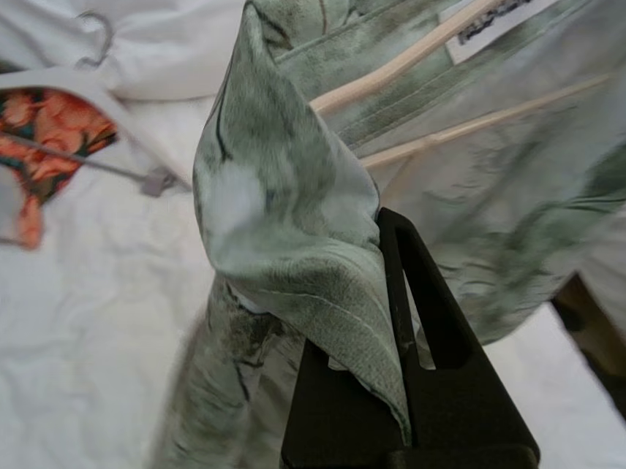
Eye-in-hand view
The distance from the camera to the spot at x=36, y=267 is 63 centimeters.
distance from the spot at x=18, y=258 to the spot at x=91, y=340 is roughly 16 centimeters
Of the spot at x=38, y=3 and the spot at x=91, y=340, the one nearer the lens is the spot at x=91, y=340.
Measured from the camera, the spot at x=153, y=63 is 78 centimeters away.
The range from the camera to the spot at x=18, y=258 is 63 centimeters.
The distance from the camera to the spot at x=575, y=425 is 61 centimeters.
